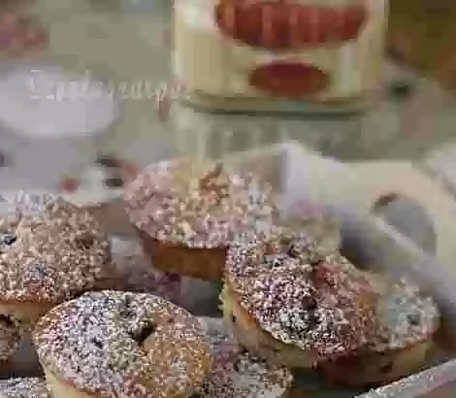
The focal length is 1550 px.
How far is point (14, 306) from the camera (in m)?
0.655
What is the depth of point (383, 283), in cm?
70.5
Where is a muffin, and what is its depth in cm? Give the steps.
Location: (295, 301)
Edges: (225, 270), (371, 332)
Apparent span = √((371 − 225)² + (332 − 270)²) = 159 px
Actual span ≈ 6.7 cm
Distance = focal length × actual span ÷ apparent span = 1550 × 6.7 ÷ 159 = 65.3 cm
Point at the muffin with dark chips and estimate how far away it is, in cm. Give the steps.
Location: (195, 214)
Edges: (131, 219), (275, 206)
Apparent span = √((275 − 131)² + (219 − 206)²) = 145 px
Actual span ≈ 6.7 cm
Distance = focal length × actual span ÷ apparent span = 1550 × 6.7 ÷ 145 = 71.6 cm
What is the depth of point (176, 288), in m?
0.719
